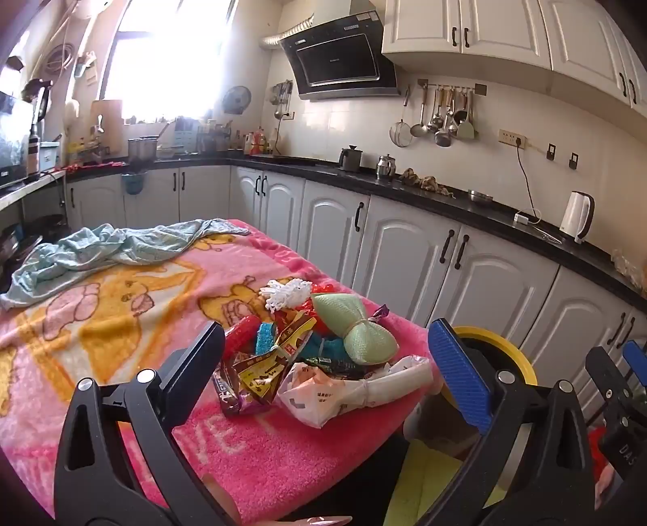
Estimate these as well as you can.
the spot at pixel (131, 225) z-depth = 1.31 m
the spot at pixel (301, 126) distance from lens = 1.95 m
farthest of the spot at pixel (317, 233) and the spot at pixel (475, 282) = the spot at pixel (317, 233)
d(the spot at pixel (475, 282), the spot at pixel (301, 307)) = 0.71 m
